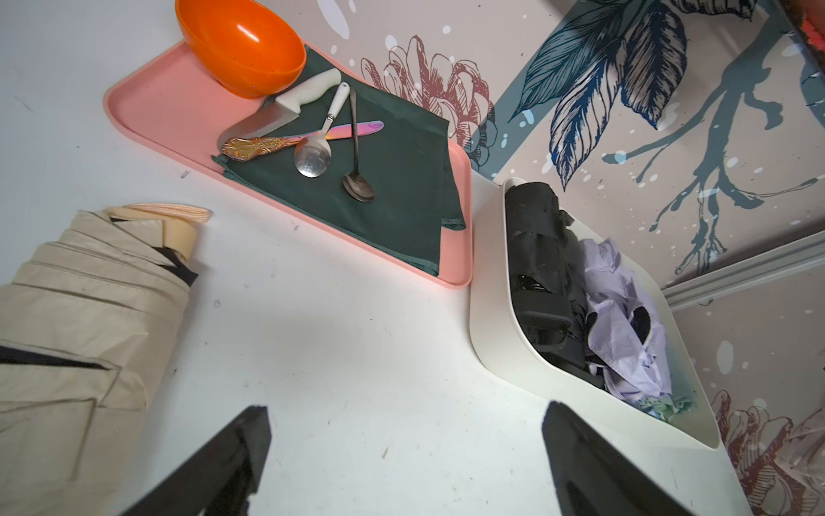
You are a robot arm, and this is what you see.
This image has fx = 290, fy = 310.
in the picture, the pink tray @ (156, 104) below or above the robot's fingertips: above
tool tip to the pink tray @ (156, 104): 33.2cm
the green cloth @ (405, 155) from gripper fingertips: 36.3cm
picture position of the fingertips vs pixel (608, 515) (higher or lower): higher
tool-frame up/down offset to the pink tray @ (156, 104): 8.1cm up
